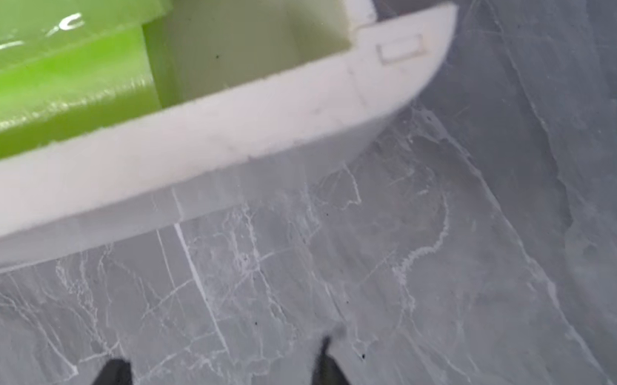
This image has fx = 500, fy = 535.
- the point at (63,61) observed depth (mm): 111
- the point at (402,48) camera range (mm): 100
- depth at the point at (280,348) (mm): 235
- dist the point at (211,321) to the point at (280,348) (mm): 32
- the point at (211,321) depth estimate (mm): 234
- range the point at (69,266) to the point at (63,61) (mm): 147
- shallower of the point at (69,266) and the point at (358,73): point at (358,73)
